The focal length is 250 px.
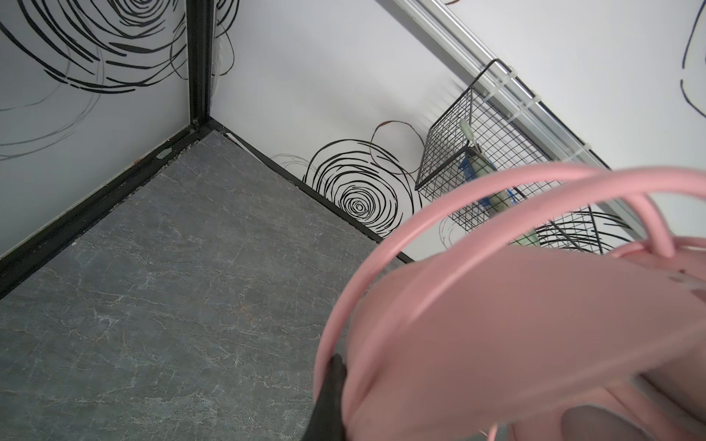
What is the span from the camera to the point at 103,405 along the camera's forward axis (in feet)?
1.041

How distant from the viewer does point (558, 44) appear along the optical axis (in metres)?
0.324

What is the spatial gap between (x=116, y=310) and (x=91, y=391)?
9.5 cm

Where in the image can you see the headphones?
[535,324]

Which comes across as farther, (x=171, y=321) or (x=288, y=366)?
(x=288, y=366)

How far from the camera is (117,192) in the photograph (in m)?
0.440

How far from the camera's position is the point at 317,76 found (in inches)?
18.54

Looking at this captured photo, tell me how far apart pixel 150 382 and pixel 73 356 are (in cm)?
9.7

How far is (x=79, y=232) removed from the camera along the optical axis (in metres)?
0.385

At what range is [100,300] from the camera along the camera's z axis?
1.173ft

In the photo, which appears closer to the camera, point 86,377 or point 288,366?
point 86,377

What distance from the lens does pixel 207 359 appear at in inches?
15.28

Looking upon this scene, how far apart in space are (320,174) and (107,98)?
394 millimetres

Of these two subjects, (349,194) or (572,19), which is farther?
(349,194)

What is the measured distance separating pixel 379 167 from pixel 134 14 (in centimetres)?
45.9

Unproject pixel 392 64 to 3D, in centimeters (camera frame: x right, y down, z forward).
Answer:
(7.1, -25.2, 41.4)

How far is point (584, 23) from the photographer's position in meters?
0.305

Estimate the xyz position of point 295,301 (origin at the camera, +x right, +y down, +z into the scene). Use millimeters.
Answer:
(-111, 145, 492)
